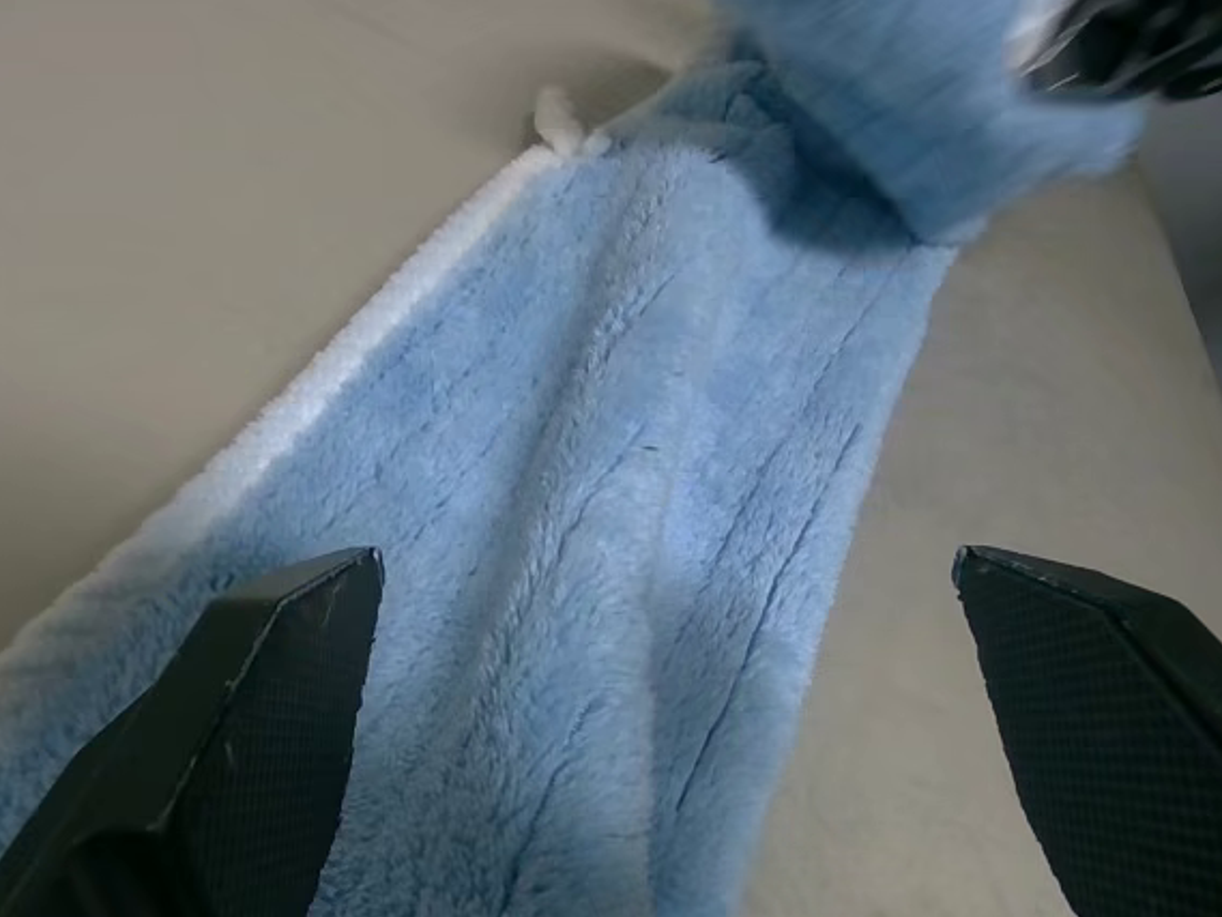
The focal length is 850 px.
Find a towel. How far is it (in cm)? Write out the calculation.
Position in the image: (600, 419)
Opposite edges: (328, 349), (766, 803)
Size in pixels = √((766 − 328)² + (803 − 349)²) = 631 px
Actual size ≈ 10.6 cm
Distance from the camera = focal length × actual size ÷ size in pixels = 850 × 10.6 ÷ 631 = 14.3 cm
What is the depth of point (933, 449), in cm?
19.7
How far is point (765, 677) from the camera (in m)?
0.14
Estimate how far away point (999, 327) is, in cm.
24.1
